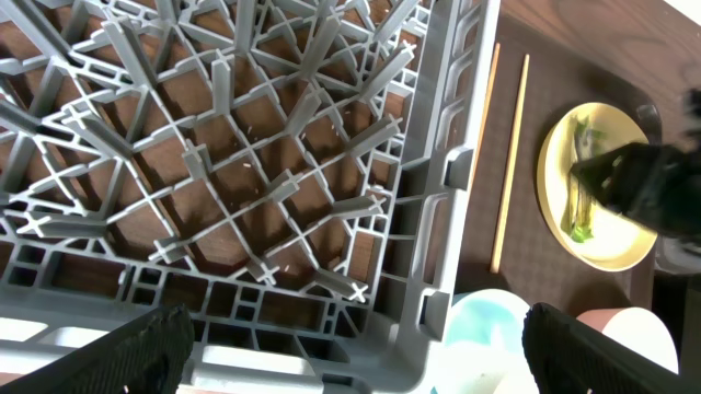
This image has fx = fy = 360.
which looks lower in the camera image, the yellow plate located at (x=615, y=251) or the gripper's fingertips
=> the gripper's fingertips
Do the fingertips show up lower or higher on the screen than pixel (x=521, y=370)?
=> higher
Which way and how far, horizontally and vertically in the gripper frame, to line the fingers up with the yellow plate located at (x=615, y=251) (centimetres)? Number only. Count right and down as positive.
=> [29.6, 15.8]
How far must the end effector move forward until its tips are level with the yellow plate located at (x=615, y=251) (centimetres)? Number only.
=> 26.1
